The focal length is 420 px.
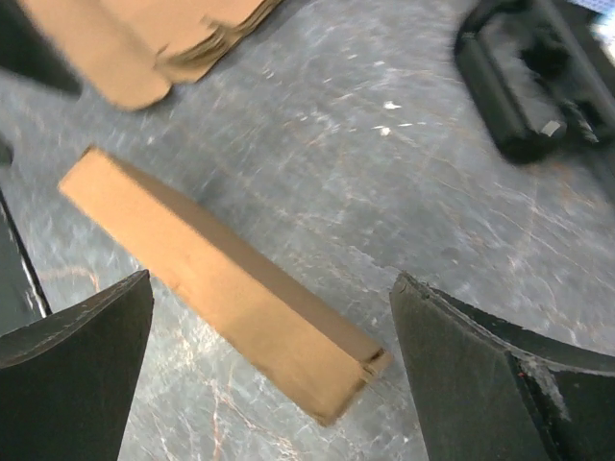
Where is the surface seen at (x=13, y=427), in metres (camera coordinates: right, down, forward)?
(-0.050, 0.034, 0.066)

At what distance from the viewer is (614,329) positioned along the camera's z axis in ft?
0.936

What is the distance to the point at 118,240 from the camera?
0.683 feet

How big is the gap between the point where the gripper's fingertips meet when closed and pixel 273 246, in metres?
0.192

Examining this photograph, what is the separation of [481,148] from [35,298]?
40.9 centimetres

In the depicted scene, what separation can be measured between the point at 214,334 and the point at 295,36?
290 mm

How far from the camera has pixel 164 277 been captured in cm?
19.8

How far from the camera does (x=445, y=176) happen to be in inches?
13.22

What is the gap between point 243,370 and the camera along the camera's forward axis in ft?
1.030

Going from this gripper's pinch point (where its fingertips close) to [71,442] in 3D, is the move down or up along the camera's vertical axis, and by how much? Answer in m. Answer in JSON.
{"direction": "down", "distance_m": 0.029}

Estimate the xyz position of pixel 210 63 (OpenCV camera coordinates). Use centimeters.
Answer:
(-9.5, -16.3, 40.0)

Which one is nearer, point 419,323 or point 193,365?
point 419,323

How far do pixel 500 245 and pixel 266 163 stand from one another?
197 mm

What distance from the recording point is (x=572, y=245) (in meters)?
0.305

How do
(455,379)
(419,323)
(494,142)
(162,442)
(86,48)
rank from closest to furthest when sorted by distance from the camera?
(455,379) → (419,323) → (162,442) → (494,142) → (86,48)

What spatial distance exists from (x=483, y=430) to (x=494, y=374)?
0.014 m

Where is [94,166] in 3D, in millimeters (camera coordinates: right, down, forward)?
(-122, -37, 228)

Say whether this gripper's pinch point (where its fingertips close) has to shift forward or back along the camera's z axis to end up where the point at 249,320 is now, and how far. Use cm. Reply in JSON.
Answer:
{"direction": "forward", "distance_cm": 3.8}

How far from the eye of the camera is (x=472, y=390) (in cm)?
9.1

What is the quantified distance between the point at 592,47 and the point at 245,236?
27.7 centimetres

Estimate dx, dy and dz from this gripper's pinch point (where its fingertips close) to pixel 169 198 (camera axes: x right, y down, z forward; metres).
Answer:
(-0.074, -0.038, 0.107)

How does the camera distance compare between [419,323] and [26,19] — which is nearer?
[419,323]

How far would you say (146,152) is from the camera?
391 millimetres

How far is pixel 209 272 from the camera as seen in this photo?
7.76 inches

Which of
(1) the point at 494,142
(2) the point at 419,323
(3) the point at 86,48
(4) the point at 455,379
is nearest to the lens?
(4) the point at 455,379

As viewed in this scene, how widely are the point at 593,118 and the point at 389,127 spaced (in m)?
0.139

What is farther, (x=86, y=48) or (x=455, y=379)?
(x=86, y=48)
